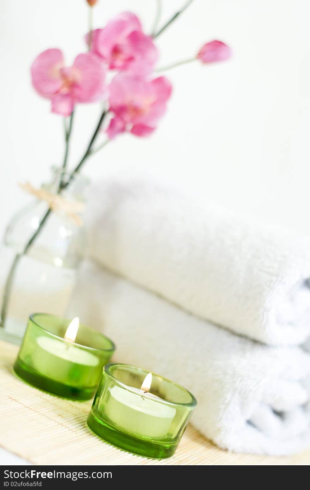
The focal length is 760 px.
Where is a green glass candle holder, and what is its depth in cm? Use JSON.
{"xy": [140, 411], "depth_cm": 45.8}
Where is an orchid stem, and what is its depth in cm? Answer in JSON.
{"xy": [67, 142], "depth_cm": 56.4}
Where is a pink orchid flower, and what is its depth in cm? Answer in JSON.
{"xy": [67, 80], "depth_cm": 53.6}
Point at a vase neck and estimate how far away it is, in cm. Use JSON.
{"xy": [73, 185], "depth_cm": 59.9}
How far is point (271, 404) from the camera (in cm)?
51.3
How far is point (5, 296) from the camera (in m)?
0.586
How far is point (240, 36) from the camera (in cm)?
74.6
